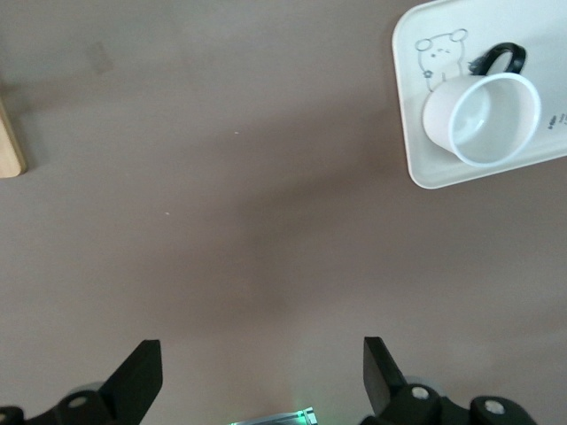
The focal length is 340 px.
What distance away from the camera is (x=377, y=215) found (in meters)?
0.484

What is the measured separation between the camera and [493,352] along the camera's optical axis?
23.58 inches

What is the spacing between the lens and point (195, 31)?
384 mm

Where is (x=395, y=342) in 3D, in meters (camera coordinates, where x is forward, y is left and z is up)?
(0.578, -0.185, -0.213)

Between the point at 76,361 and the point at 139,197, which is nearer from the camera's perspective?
the point at 139,197

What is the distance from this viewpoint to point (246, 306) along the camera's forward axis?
1.759ft

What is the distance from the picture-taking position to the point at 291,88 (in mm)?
413

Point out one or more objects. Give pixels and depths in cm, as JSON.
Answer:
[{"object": "mug", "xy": [484, 115], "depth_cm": 43.4}, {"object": "tray", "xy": [417, 168], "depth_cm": 45.4}]

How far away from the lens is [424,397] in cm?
10.1

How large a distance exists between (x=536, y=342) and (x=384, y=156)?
452mm

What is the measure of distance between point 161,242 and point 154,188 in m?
0.081

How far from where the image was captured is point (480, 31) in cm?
39.4

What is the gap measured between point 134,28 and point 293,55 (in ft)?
0.593

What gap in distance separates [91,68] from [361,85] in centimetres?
31.8

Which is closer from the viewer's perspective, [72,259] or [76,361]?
[72,259]

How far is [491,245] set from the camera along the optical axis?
511 millimetres

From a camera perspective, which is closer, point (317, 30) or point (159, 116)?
point (317, 30)

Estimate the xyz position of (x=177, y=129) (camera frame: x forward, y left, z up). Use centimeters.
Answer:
(42.6, 13.5, 10.8)
